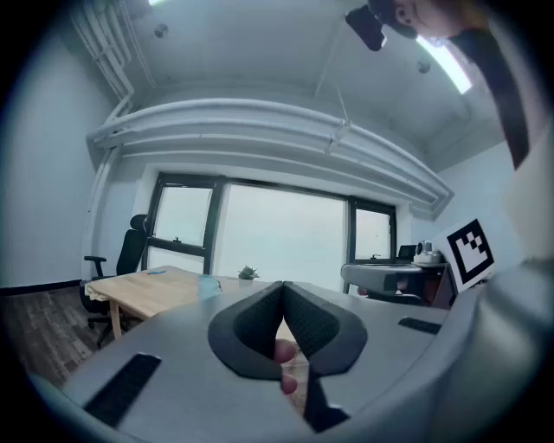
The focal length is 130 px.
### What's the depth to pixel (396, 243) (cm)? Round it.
163 centimeters

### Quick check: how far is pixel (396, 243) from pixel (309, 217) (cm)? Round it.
151 centimeters

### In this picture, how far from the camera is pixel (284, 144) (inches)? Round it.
47 inches

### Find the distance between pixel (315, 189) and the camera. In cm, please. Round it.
159 centimeters

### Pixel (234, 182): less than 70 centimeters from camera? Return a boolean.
false

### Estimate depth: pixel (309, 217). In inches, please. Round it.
62 inches

